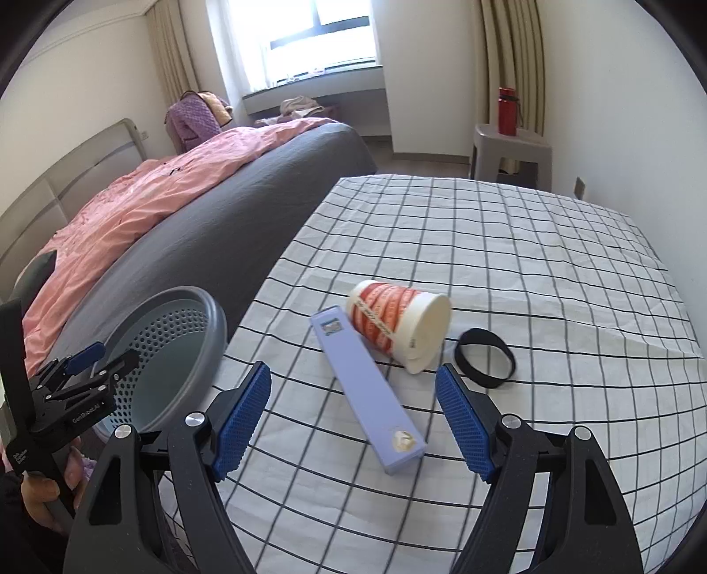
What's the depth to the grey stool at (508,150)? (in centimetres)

70.2 centimetres

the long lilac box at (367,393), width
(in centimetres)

3.1 centimetres

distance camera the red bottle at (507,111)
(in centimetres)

66.7 centimetres

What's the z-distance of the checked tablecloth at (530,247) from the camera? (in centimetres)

32.7 centimetres

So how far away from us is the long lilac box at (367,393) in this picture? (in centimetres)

18.6 centimetres

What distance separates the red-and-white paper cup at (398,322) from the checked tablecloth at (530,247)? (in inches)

10.5 inches

